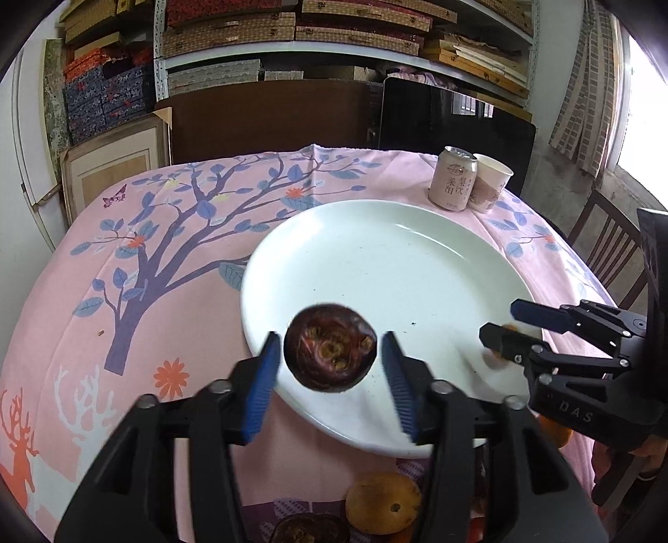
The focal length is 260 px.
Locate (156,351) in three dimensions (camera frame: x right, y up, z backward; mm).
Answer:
(-138, -61, -164)

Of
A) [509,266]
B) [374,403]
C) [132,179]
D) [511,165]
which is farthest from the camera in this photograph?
[511,165]

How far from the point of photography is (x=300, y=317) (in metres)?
0.110

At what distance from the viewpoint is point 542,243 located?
0.304m

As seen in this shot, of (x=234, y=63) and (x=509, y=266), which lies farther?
(x=234, y=63)

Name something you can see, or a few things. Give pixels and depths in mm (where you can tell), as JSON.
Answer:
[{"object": "dark wrinkled round fruit", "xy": [330, 348], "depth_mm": 105}, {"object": "checked curtain", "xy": [593, 83]}, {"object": "pink tablecloth", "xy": [137, 259], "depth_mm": 235}, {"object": "wooden chair", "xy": [610, 250]}, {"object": "white wall", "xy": [17, 175]}, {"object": "dark wooden board", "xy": [267, 117], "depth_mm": 856}]

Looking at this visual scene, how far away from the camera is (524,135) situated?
0.939m

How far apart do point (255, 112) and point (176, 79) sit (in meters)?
0.403

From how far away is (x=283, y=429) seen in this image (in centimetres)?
13.9

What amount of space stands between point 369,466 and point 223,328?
0.146 meters

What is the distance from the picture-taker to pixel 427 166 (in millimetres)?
478

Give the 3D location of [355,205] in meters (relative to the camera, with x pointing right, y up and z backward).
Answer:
(0.028, 0.077, -0.274)

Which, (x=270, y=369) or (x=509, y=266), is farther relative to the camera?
(x=509, y=266)

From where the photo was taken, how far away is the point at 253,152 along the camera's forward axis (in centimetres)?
93.3

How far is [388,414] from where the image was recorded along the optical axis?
0.465ft

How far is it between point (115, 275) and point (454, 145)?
49.59 inches

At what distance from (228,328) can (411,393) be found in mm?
154

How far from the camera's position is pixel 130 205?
316 mm
